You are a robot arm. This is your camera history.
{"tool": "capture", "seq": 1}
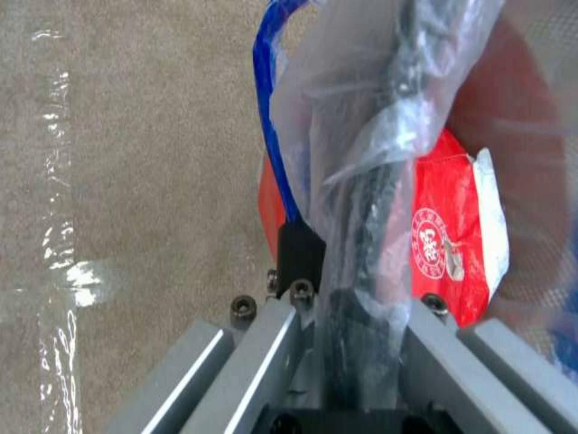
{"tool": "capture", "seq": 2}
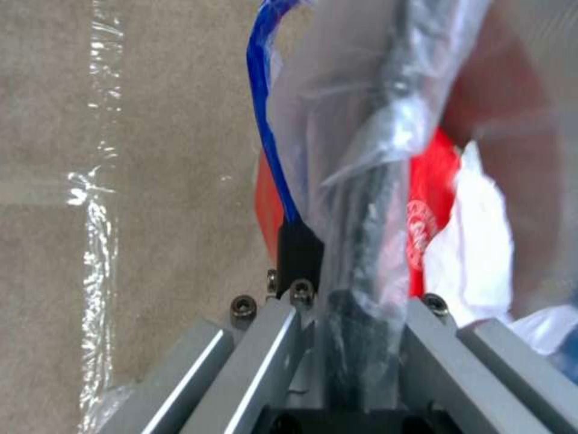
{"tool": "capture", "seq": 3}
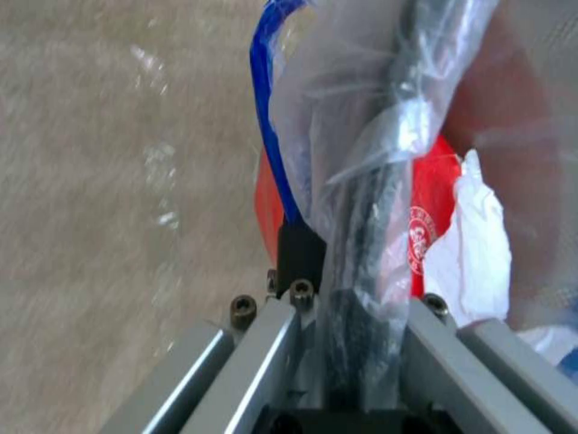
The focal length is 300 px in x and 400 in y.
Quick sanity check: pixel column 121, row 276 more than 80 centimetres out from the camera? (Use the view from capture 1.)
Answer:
no
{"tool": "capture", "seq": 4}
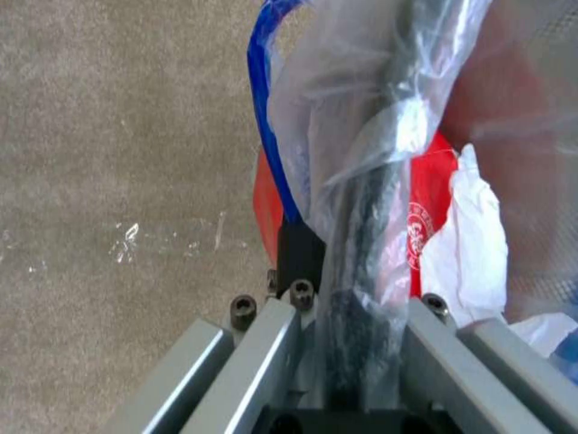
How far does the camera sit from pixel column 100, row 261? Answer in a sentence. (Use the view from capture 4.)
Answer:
The estimated depth of pixel column 100, row 261 from the camera is 38.8 centimetres.
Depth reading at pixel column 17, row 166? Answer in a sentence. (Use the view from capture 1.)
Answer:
Seen from the camera, pixel column 17, row 166 lies at a depth of 37.3 centimetres.
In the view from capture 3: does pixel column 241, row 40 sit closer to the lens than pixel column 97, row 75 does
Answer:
no
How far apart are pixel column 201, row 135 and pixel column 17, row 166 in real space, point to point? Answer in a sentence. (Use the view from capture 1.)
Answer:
Taking depth into account, pixel column 201, row 135 and pixel column 17, row 166 are 23.1 centimetres apart.
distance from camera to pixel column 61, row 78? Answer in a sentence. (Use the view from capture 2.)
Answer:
Relative to the camera, pixel column 61, row 78 sits at a depth of 42.2 centimetres.
